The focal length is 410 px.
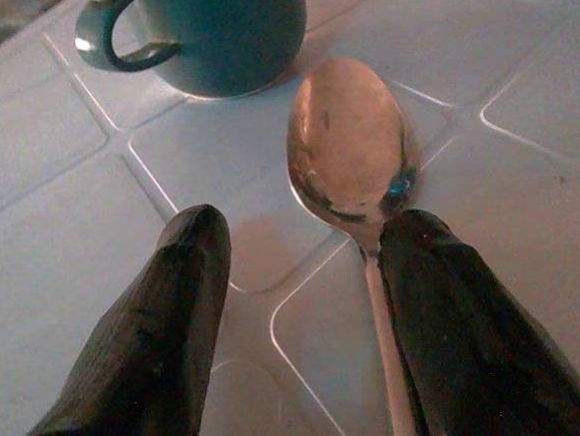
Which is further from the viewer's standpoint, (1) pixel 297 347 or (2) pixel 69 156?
(2) pixel 69 156

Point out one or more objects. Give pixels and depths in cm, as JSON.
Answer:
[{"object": "spoon", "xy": [352, 139], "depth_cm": 13.0}]

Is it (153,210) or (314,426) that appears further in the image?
(153,210)

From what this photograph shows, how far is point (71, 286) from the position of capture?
12.0 centimetres

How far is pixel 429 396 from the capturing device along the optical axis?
0.079 m

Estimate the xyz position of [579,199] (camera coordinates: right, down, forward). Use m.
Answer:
(0.083, -0.005, 0.118)

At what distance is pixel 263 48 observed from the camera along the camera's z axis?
0.164m

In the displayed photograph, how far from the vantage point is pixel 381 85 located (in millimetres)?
146

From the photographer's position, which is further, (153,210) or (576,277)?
(153,210)

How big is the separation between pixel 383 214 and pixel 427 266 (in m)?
0.045

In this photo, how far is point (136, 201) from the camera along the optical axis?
0.462 ft

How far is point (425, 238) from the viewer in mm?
85

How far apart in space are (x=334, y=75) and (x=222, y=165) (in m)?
0.051

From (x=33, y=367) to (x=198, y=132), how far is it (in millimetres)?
99

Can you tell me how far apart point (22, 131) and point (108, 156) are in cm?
5.7

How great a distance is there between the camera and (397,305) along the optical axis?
9.7 centimetres

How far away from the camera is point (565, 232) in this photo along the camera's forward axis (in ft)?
0.364

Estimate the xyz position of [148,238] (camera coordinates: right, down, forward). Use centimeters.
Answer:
(-4.5, 0.6, 12.8)
